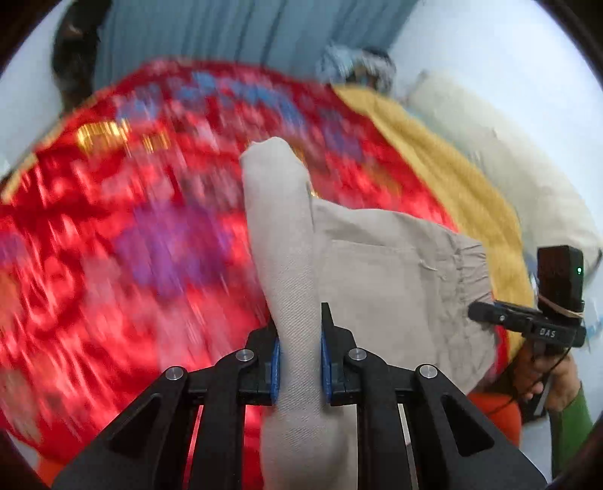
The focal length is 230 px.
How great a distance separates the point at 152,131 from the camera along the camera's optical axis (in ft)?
1.47

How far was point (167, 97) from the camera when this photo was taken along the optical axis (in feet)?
1.98

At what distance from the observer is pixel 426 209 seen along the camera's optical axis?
64.0 centimetres

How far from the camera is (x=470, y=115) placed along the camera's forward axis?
3.027ft

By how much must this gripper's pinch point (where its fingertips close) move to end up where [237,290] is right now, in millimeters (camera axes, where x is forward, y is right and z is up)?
(170, -84, -20)

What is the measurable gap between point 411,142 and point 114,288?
1.26 metres

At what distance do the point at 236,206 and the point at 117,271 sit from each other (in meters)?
0.23

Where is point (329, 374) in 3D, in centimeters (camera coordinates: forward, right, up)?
(7.2, 1.0, -4.3)

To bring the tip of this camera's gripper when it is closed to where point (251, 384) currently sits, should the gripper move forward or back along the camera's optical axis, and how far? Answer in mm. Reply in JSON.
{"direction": "back", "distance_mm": 65}

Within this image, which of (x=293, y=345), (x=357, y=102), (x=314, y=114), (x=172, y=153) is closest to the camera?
(x=293, y=345)

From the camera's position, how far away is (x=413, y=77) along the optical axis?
153.4 cm

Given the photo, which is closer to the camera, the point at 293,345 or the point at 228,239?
the point at 293,345

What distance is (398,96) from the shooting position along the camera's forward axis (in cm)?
178.6

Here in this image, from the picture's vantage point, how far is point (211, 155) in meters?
0.45

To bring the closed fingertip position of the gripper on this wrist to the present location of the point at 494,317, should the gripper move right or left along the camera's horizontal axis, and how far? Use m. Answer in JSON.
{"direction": "right", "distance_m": 0.248}

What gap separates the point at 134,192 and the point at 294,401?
0.41 meters

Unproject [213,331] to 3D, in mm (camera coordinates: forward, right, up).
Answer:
(256, -106, -101)

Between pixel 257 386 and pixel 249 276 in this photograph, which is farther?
pixel 249 276

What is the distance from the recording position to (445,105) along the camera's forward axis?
3.550 feet

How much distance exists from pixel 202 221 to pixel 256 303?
0.518 ft

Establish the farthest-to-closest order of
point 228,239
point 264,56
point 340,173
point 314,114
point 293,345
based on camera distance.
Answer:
point 264,56, point 314,114, point 340,173, point 228,239, point 293,345

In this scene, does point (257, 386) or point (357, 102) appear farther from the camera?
point (357, 102)

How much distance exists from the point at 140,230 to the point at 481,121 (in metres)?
1.55

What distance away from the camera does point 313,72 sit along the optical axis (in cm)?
177.9

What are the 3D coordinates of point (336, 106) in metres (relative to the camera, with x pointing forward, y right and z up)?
(1.034, 0.188, 0.738)

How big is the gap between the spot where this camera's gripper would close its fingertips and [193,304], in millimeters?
196

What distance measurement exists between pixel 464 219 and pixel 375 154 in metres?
0.43
